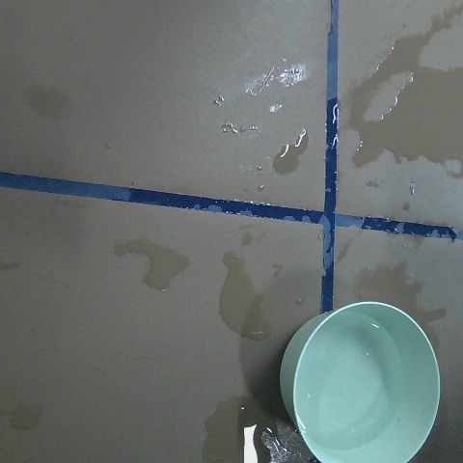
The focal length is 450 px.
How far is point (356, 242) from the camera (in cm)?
36.9
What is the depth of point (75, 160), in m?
0.308
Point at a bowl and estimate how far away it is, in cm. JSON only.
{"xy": [359, 380], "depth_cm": 34.9}
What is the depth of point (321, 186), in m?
0.364
